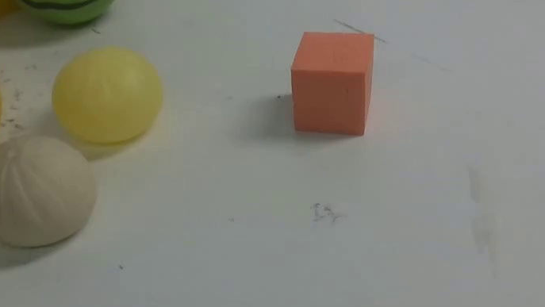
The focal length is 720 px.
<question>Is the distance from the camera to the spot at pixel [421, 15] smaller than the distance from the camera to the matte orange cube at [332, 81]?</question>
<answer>no</answer>
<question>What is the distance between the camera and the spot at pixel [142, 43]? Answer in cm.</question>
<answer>43.3</answer>
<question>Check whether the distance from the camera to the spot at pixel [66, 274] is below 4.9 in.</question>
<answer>no</answer>
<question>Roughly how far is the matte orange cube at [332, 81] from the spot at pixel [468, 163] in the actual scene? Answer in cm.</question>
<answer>7.2</answer>
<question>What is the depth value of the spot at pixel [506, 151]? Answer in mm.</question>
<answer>336</answer>
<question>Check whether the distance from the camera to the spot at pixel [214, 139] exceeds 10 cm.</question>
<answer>yes</answer>
